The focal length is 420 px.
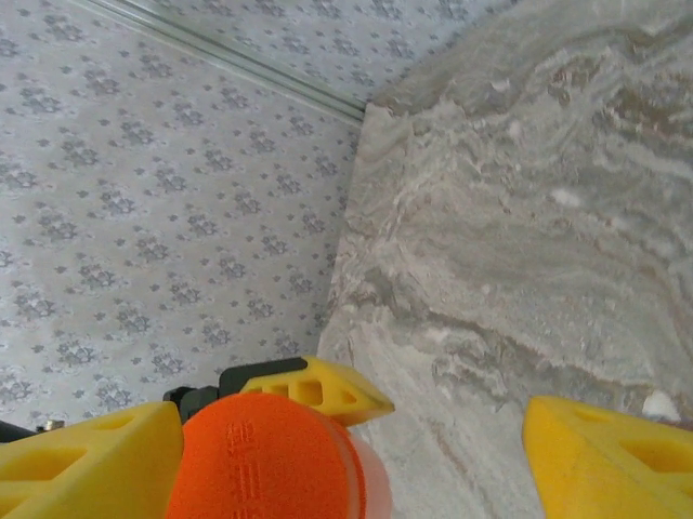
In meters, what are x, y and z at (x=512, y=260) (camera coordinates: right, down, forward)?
(0.158, 0.000, 0.406)

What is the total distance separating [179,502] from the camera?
0.099 metres

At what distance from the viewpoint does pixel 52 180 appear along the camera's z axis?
24.13 inches

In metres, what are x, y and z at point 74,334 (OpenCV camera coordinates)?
(-0.404, 0.110, 0.618)

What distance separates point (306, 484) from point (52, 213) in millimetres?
676

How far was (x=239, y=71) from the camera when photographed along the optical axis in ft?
2.429

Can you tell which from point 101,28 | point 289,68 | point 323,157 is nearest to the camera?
point 101,28

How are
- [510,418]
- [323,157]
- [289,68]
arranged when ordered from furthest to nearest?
[323,157]
[289,68]
[510,418]

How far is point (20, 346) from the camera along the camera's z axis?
587 millimetres

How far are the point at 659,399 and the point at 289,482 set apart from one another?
0.282 metres

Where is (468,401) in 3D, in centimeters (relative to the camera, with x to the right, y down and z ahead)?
(11.8, 13.9, 41.2)

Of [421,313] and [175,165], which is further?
[175,165]

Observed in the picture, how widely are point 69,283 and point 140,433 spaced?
656mm

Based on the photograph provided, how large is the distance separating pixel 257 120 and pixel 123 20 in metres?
0.249

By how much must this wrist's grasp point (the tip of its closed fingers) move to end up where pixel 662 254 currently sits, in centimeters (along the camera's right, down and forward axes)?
(21.8, -3.9, 19.8)

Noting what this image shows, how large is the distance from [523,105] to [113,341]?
646 mm

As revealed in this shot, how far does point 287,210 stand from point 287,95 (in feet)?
0.706

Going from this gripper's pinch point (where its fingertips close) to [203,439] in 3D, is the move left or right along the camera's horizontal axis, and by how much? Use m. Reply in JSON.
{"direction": "left", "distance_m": 0.037}

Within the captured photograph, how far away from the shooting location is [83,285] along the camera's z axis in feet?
2.053

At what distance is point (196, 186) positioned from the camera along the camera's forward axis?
706 mm

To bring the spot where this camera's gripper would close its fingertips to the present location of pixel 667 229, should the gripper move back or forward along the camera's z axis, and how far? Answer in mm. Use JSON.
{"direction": "forward", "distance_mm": 199}

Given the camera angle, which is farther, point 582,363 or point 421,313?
point 421,313

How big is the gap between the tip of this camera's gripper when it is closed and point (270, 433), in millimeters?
24

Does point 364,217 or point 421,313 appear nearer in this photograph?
point 421,313

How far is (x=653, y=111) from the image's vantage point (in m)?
0.320

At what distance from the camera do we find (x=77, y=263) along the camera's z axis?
2.044 feet

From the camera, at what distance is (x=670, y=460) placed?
0.232 ft
